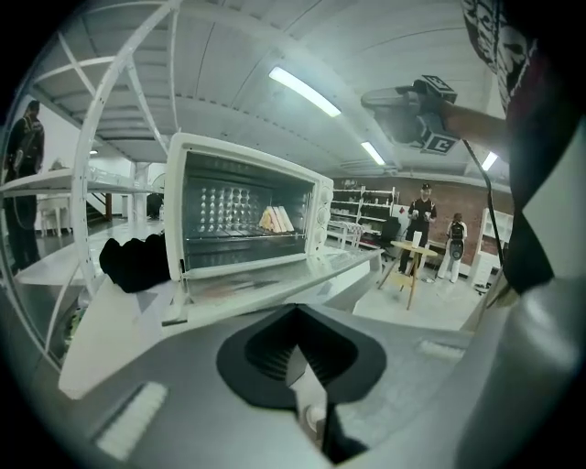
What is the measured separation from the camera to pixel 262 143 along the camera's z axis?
3.800 m

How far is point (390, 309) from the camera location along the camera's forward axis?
1.301 metres

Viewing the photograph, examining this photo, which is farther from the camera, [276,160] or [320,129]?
[320,129]

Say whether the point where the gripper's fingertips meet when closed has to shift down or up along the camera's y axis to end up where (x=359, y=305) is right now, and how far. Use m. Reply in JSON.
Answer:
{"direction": "down", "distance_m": 0.747}

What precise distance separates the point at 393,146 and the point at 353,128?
1.172 meters

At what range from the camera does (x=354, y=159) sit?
4.041 m

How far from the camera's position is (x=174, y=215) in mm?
182

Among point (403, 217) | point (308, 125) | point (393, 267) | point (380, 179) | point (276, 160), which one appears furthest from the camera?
point (380, 179)

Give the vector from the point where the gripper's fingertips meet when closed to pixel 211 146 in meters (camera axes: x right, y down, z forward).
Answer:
(-0.150, -0.205, 0.078)

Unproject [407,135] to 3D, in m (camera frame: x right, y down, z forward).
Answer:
(2.381, -2.112, 2.010)

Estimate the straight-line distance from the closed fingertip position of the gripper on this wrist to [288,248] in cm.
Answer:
31.2

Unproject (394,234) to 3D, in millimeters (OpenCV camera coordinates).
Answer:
(2701, -36, 3262)

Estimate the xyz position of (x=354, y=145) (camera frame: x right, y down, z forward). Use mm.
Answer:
(1610, -2417, 3126)

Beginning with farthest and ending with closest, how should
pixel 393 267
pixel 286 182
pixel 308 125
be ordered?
pixel 308 125 → pixel 393 267 → pixel 286 182

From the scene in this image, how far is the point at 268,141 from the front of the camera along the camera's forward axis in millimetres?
3673

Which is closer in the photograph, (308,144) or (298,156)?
(308,144)

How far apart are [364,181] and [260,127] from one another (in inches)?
146.19

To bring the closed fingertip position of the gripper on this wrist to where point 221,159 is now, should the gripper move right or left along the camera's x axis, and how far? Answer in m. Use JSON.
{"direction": "left", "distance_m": 0.146}

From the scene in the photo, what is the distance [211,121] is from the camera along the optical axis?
2511 millimetres

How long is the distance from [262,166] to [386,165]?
15.948 ft

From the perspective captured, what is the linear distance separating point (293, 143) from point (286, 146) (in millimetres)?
333

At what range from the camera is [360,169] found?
14.052ft

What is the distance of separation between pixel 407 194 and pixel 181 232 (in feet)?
15.999

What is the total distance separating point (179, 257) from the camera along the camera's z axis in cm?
20.3

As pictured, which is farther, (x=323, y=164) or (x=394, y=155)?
(x=323, y=164)

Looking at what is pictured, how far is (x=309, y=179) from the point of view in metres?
0.359

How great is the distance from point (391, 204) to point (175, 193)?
446.0cm
